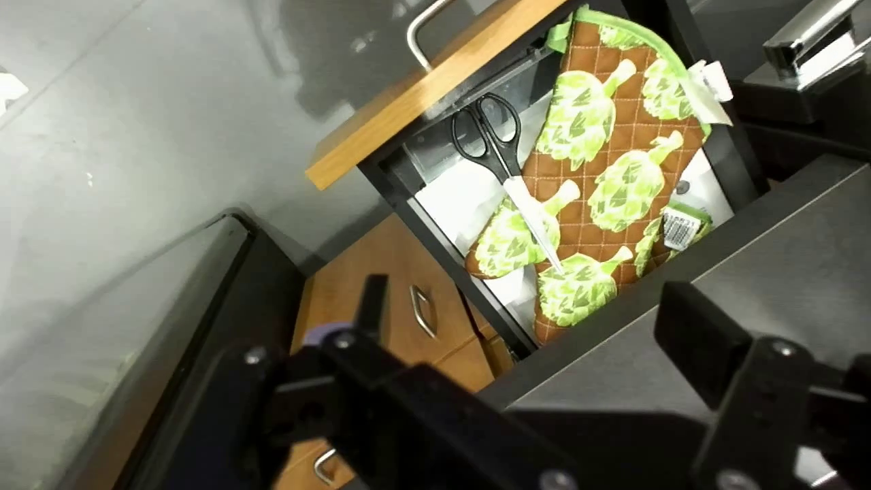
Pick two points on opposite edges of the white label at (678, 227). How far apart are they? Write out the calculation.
Physical size ≈ 3.4 cm
Edge pixels: (670, 247), (684, 213)
Apparent size = √((684 − 670)² + (247 − 213)²) = 37 px
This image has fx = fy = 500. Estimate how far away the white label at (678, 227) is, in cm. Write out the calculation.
Depth = focal length × physical size / apparent size = 500 × 3.4 / 37 = 45.9 cm
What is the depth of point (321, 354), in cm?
11.2
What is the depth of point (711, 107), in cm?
39.2
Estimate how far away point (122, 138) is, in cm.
114.7
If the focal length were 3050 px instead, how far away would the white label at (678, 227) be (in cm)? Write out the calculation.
Depth = focal length × physical size / apparent size = 3050 × 3.4 / 37 = 280.3 cm
